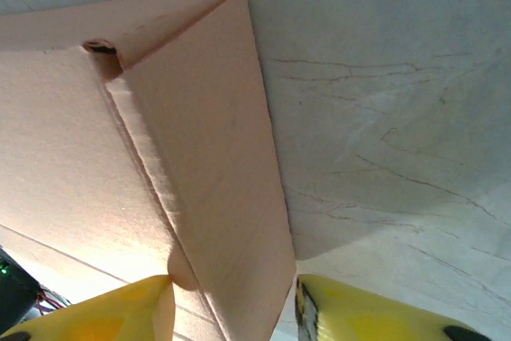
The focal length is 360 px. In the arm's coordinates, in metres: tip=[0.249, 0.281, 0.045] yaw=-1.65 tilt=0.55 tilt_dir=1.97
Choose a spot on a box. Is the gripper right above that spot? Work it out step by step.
Box: pixel (110, 149)
Spot straight below the gripper: (238, 285)
Gap right in the image ≈ -0.024 m
Gap up in the image ≈ 0.044 m
Image right, in the arm's axes = (cos(yaw), sin(yaw)) = (cos(-1.65), sin(-1.65)) = (-0.079, -0.997)
Image up, in the arm's axes = (-sin(yaw), cos(yaw)) = (0.997, -0.079)
Move = gap right × image right + gap up × image up = -0.024 × (-0.079, -0.997) + 0.044 × (0.997, -0.079) = (0.046, 0.020) m
Goal = tip + move = (0.249, 0.281) + (0.046, 0.020) = (0.295, 0.301) m
Length of the move = √(0.046² + 0.020²) = 0.050 m
Lined up (within 0.02 m)? 0.050 ≥ 0.02, so no
